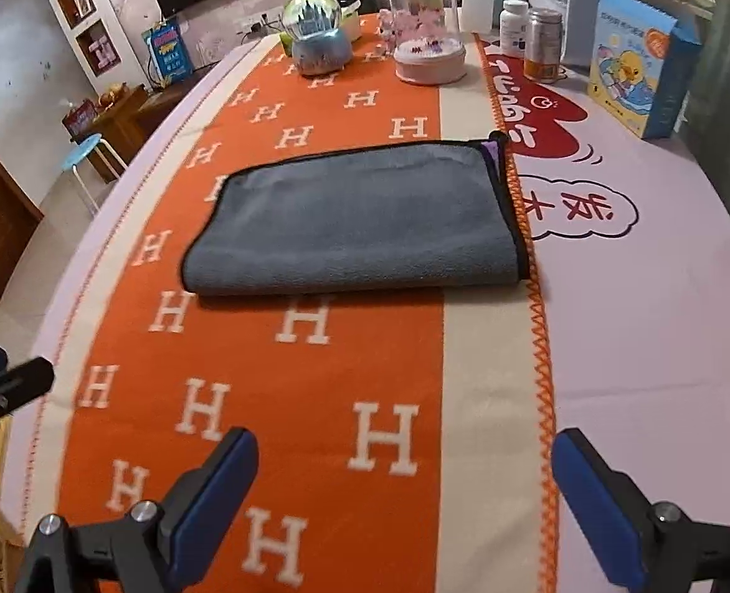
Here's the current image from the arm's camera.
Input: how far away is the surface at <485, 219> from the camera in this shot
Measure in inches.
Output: That's 11.7 in.
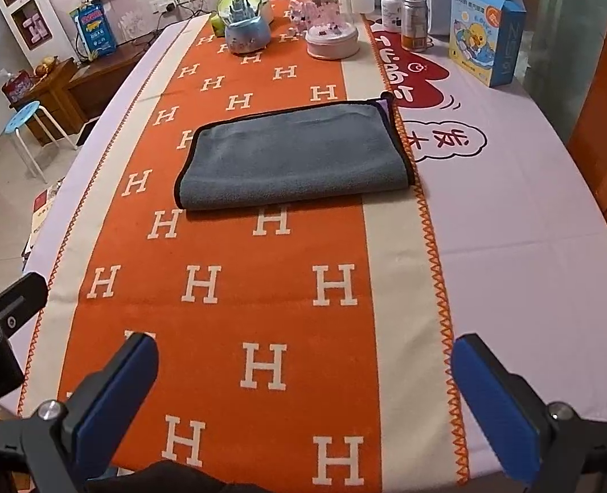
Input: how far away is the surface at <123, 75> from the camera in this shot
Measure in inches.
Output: That's 76.6 in.
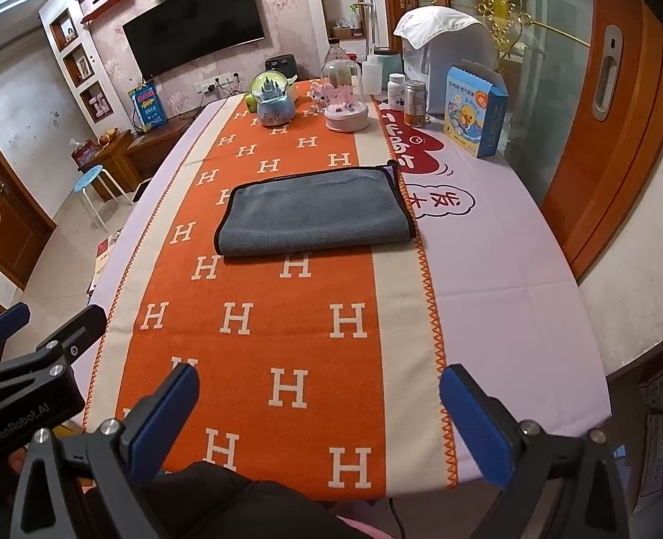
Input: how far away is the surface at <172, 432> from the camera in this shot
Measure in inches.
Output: That's 3.1 in.
